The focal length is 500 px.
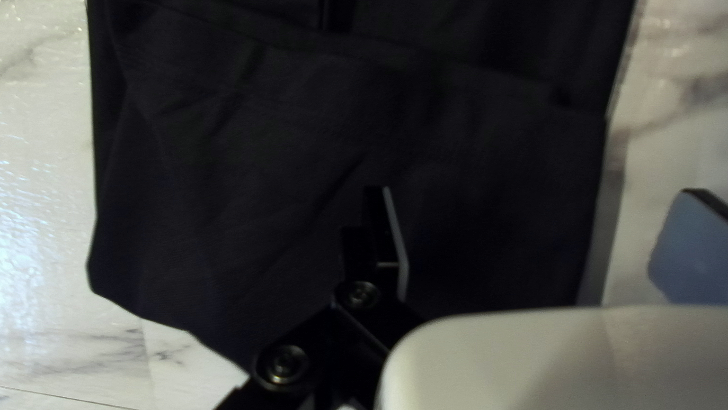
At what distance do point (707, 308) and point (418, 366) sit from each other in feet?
0.163

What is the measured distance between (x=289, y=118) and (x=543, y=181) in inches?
3.70

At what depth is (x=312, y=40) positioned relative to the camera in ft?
0.601

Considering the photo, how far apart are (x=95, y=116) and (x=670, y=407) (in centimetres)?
22.7

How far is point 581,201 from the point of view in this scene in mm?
187

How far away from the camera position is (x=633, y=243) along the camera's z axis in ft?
0.669

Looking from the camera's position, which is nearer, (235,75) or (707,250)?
(707,250)

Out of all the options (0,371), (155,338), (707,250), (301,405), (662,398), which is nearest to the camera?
(662,398)

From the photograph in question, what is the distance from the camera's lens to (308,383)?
9.3 cm

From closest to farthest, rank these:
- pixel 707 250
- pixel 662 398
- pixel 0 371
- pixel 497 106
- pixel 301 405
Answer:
1. pixel 662 398
2. pixel 301 405
3. pixel 707 250
4. pixel 497 106
5. pixel 0 371

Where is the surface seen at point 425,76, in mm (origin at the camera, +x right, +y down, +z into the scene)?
(22, -46, 179)

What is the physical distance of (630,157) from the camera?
19.4 centimetres

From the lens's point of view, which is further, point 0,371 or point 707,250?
point 0,371

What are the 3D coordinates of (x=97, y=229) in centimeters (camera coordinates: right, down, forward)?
(-12.2, 1.1, 21.7)

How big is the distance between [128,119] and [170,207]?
0.041 m

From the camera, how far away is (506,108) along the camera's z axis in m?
0.180

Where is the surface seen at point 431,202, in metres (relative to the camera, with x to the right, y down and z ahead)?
(0.024, -0.001, 0.184)

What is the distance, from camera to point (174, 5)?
18.4cm

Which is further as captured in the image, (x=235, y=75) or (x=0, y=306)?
(x=0, y=306)

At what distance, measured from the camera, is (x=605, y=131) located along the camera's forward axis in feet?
0.599

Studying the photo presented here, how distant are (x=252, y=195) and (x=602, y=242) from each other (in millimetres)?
138

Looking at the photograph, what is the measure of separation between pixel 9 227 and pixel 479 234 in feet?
0.809

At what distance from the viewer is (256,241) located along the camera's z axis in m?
0.193
